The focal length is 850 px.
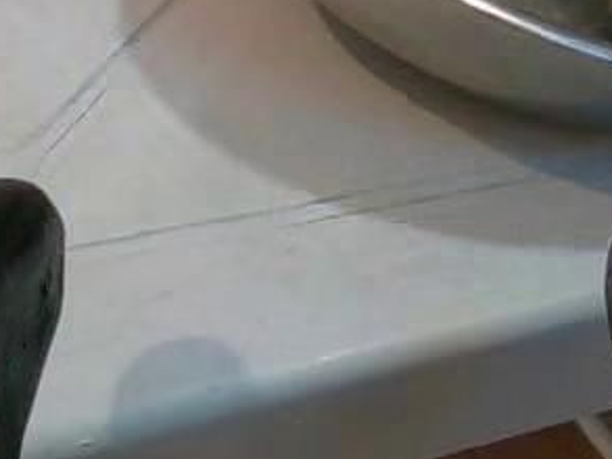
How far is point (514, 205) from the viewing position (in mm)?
170

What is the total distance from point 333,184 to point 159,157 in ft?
0.12

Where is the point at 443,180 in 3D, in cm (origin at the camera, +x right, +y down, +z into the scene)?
(2.8, -1.0, 17.3)

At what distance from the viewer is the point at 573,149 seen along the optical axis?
0.18 meters

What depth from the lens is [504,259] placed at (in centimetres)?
15.8

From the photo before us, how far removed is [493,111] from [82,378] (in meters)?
0.11

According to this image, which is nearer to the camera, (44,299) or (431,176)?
(44,299)

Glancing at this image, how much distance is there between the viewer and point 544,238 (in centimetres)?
16.3

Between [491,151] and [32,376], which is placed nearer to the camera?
[32,376]

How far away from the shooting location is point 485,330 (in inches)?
5.78

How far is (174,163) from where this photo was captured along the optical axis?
168mm

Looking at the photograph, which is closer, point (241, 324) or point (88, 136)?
point (241, 324)

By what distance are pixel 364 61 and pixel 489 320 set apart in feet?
0.26

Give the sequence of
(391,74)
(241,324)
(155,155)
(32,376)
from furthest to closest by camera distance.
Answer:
(391,74), (155,155), (241,324), (32,376)

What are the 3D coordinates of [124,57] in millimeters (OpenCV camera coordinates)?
(-41, -39, 191)

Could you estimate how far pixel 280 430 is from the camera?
0.14 metres

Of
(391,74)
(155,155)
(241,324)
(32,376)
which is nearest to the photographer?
(32,376)

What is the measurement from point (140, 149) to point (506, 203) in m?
0.07

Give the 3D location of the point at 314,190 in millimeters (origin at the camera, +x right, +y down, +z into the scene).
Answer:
(2, -8, 167)

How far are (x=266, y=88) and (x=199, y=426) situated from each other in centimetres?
8.4

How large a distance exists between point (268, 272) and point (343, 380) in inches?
0.95

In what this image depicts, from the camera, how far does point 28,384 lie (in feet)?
0.29

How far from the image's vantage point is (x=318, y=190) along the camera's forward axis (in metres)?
0.17
